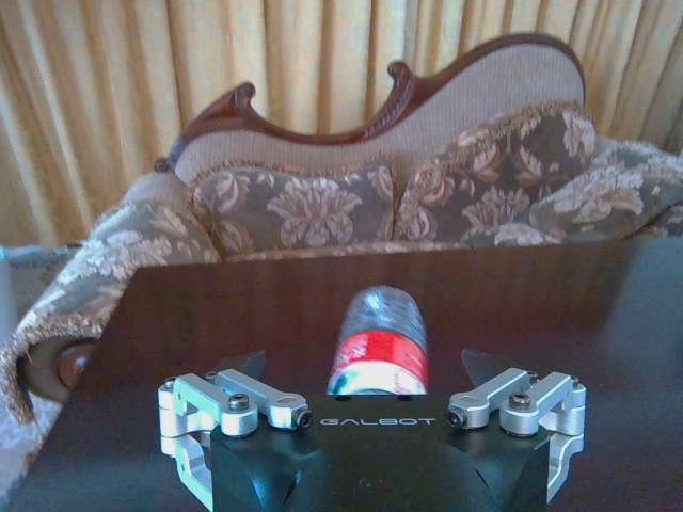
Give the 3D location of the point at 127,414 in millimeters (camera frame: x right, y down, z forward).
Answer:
(-152, 108, 295)

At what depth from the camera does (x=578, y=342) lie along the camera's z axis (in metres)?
0.37

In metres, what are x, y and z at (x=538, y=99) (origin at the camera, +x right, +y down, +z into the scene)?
(0.736, -0.608, 1.574)

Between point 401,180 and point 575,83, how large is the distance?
2.707 ft

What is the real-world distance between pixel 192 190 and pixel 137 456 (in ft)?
3.90

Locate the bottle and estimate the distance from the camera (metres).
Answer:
[376, 339], 0.277 metres

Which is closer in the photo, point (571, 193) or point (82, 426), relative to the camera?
point (82, 426)

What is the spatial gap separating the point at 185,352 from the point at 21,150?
2.09 m

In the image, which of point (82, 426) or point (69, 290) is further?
point (69, 290)

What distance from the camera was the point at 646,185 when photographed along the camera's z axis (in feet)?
4.03

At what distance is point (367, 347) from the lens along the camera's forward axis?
0.27 metres

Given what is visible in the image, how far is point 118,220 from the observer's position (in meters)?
1.14

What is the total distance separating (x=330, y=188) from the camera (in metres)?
1.44

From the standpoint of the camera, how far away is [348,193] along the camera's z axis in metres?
1.45

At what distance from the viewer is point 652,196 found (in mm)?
1203

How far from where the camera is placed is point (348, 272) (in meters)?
0.47

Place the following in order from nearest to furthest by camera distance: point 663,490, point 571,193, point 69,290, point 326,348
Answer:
1. point 663,490
2. point 326,348
3. point 69,290
4. point 571,193

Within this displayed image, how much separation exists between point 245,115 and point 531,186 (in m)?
1.05
